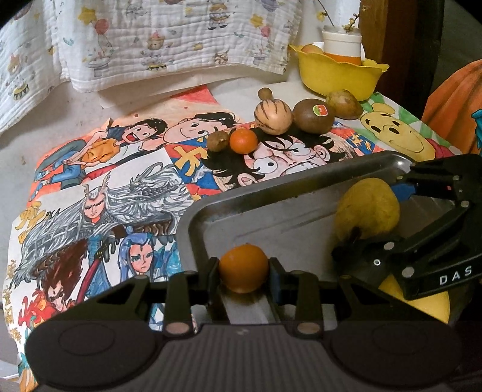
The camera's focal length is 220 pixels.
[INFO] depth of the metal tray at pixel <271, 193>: 22 cm
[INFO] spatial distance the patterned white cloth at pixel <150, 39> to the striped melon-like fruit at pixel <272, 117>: 24 cm
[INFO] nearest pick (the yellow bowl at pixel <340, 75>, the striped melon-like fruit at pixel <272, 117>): the striped melon-like fruit
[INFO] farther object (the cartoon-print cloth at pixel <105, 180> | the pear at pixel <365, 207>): the cartoon-print cloth
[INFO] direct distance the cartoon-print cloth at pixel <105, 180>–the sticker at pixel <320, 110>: 31 cm
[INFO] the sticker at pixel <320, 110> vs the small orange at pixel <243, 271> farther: the sticker
